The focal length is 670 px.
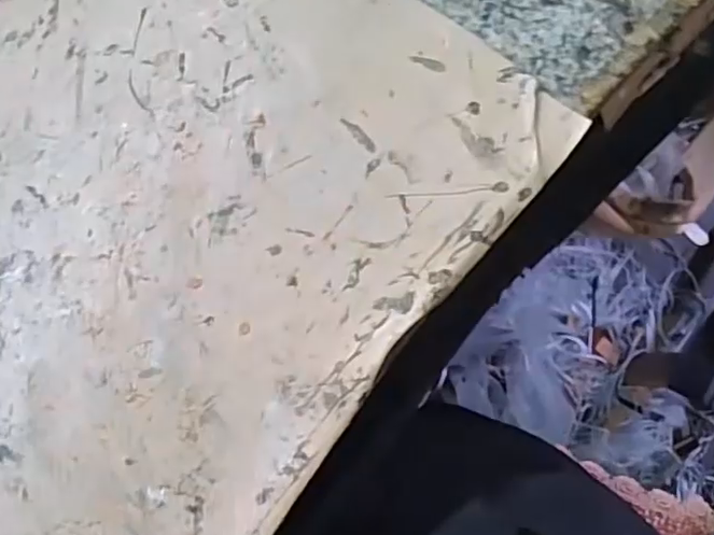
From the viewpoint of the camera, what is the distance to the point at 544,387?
34.41 inches

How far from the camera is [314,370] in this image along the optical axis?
27.6cm

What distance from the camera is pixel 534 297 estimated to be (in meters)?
0.856

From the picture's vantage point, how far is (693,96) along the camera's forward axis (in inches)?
13.69

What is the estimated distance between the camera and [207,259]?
0.288m

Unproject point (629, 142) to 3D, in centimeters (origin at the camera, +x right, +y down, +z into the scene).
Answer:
(14.0, -7.1, 33.3)

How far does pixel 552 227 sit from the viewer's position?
0.360 m

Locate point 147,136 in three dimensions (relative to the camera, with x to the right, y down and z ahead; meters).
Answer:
(-0.103, -0.063, 0.301)

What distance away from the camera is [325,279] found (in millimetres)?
280

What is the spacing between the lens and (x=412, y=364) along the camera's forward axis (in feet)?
1.189

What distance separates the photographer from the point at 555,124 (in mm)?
274

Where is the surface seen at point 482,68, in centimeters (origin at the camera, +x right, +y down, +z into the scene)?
(4.9, -8.8, 28.3)

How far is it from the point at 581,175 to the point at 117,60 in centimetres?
25.0
